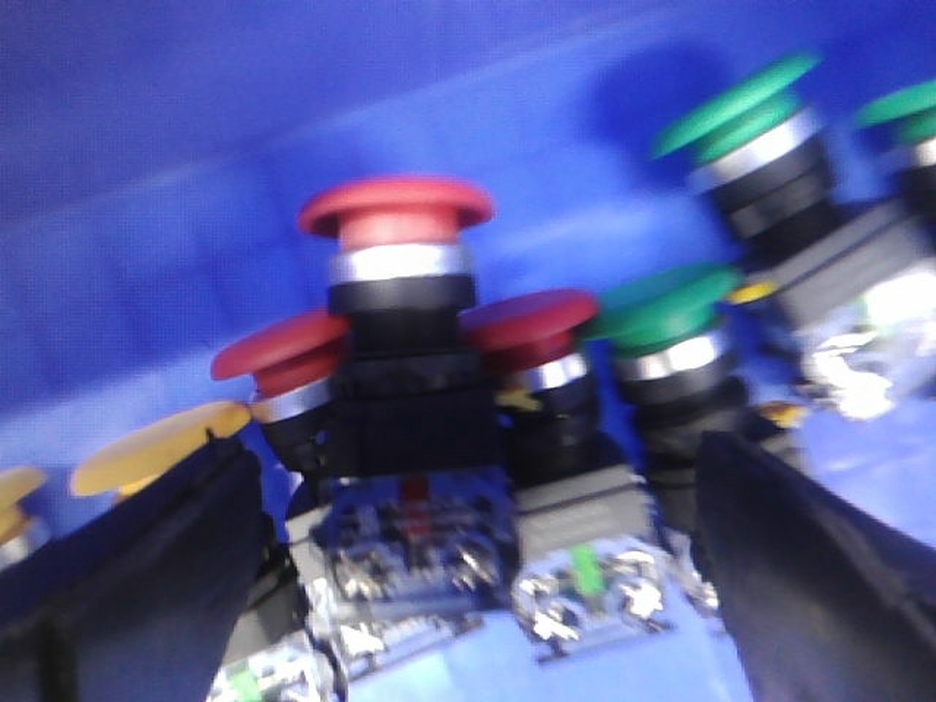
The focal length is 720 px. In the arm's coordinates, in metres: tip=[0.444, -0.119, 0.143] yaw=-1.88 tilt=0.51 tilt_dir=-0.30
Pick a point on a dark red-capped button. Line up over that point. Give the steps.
Dark red-capped button: pixel (300, 350)
Going straight down, the gripper lands at: (466, 525)
Error right in the image ≈ -0.032 m
Error up in the image ≈ 0.030 m
Image right, in the arm's axes = (cos(yaw), sin(yaw)) = (cos(-1.88), sin(-1.88)) = (-0.304, -0.953)
Image up, in the arm's axes = (-sin(yaw), cos(yaw)) = (0.953, -0.304)
Move = error right × image right + error up × image up = -0.032 × (-0.304, -0.953) + 0.030 × (0.953, -0.304) = (0.038, 0.021) m
New position = tip + move = (0.444, -0.119) + (0.038, 0.021) = (0.482, -0.098) m
Length of the move = √(0.038² + 0.021²) = 0.043 m
Lined up to begin with (within 0.02 m)? 0.043 ≥ 0.02, so no
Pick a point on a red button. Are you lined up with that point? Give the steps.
Red button: pixel (521, 332)
Going straight down, the gripper lands at: (466, 525)
Error right in the image ≈ 0.011 m
Error up in the image ≈ 0.035 m
Image right, in the arm's axes = (cos(yaw), sin(yaw)) = (cos(-1.88), sin(-1.88)) = (-0.304, -0.953)
Image up, in the arm's axes = (-sin(yaw), cos(yaw)) = (0.953, -0.304)
Move = error right × image right + error up × image up = 0.011 × (-0.304, -0.953) + 0.035 × (0.953, -0.304) = (0.030, -0.021) m
New position = tip + move = (0.444, -0.119) + (0.030, -0.021) = (0.474, -0.140) m
Length of the move = √(0.030² + (-0.021)²) = 0.037 m
Lined up (within 0.02 m)? 0.037 ≥ 0.02, so no
